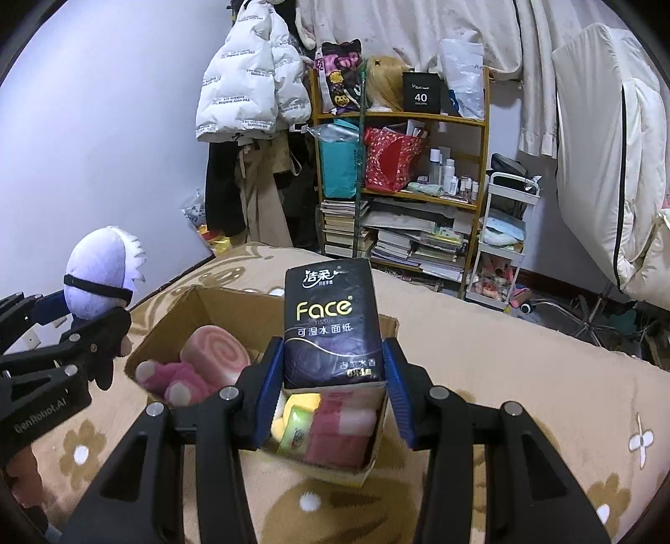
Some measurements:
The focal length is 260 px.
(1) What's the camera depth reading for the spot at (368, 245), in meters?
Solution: Approximately 1.15 m.
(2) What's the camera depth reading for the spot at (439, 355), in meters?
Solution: Depth: 0.33 m.
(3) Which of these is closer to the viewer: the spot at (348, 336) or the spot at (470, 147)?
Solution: It looks like the spot at (348, 336) is nearer.
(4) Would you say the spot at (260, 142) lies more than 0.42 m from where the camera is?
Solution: yes
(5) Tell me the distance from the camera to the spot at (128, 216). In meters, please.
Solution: Roughly 0.88 m from the viewpoint.
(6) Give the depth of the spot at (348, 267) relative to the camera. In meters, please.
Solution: 0.13 m from the camera.
